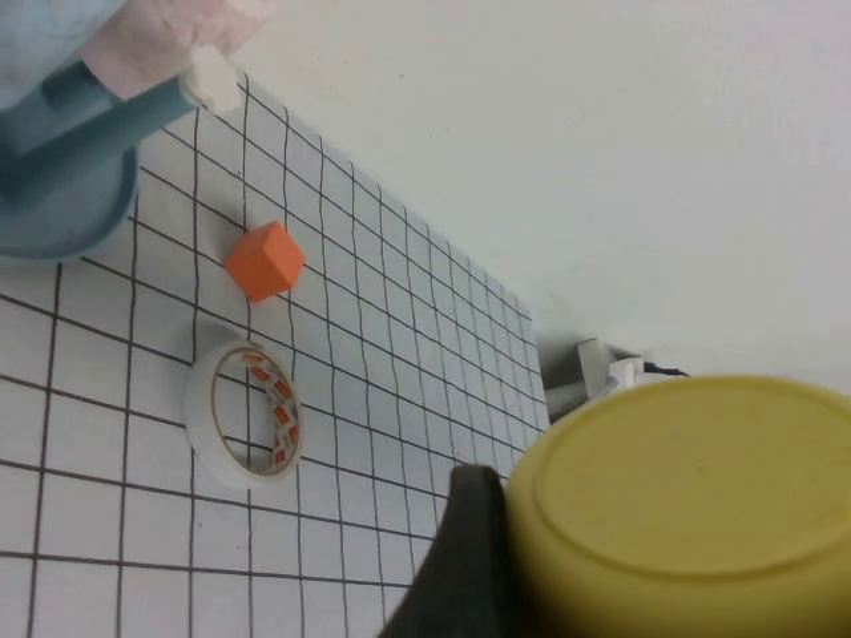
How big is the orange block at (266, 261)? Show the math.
Real span ≈ 4.7 cm
Opposite edges: (238, 283), (293, 242)
Span in the image = sqrt((293 - 238)^2 + (283 - 242)^2) = 69 px
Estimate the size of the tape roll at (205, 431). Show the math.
Real span ≈ 8.7 cm
Opposite edges: (219, 347), (265, 483)
Span in the image = sqrt((265 - 219)^2 + (483 - 347)^2) = 144 px
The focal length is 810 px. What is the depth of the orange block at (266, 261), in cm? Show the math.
Depth = focal length * real span / span in the image = 810 * 4.7 / 69 = 55.2 cm
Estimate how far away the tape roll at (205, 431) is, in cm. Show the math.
Depth = focal length * real span / span in the image = 810 * 8.7 / 144 = 48.9 cm
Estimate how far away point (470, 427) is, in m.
0.81
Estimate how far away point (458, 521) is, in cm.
10.1
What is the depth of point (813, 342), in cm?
124.0
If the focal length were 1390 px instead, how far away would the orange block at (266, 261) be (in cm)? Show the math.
Depth = focal length * real span / span in the image = 1390 * 4.7 / 69 = 94.7 cm
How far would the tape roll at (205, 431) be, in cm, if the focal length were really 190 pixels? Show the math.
Depth = focal length * real span / span in the image = 190 * 8.7 / 144 = 11.5 cm
